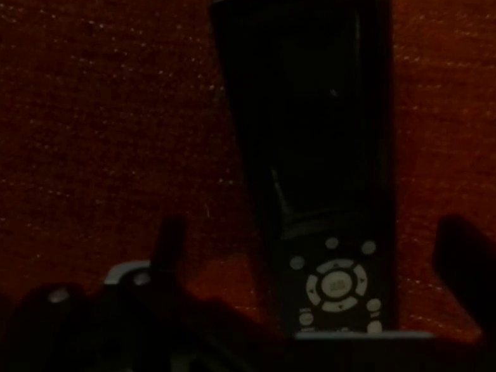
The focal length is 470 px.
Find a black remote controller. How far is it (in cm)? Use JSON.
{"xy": [302, 23], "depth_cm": 15.0}
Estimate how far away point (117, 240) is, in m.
0.220
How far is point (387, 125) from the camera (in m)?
0.166
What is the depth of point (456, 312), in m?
0.205
